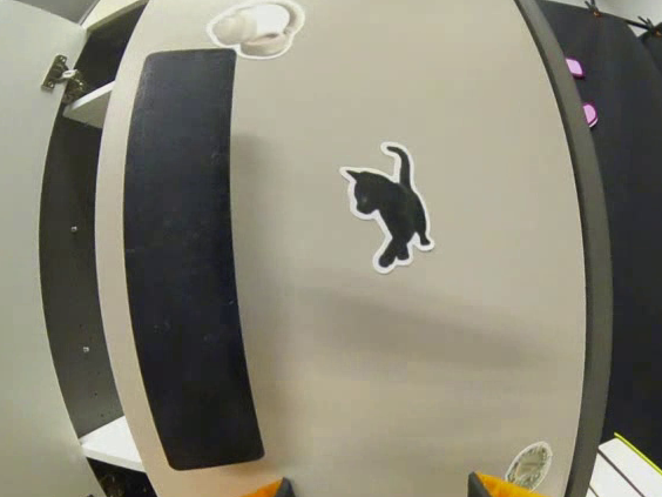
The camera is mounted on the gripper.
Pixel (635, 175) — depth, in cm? 60.9
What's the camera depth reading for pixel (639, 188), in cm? 60.2
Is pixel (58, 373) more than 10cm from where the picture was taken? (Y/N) Y
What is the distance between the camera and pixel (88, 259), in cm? 41.6
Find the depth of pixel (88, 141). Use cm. 41.3
